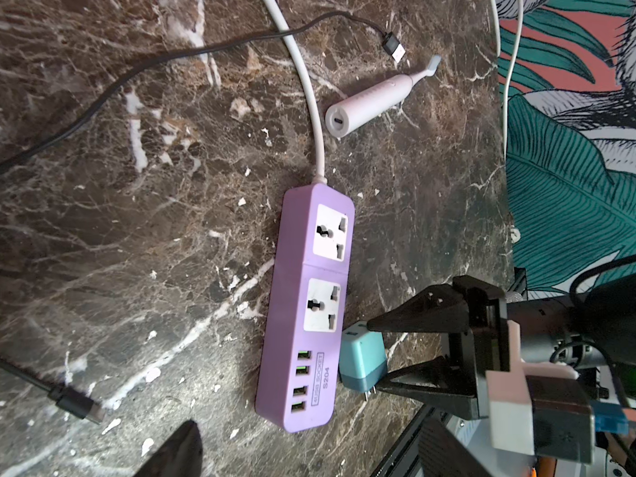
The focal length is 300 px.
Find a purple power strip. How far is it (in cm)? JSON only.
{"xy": [294, 402], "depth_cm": 19.8}
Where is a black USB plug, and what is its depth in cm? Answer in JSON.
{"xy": [71, 400], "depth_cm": 14.1}
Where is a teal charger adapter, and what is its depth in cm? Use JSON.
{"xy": [363, 355], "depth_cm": 23.7}
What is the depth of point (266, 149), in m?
0.222
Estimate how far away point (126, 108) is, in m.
0.162
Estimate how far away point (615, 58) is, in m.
0.536
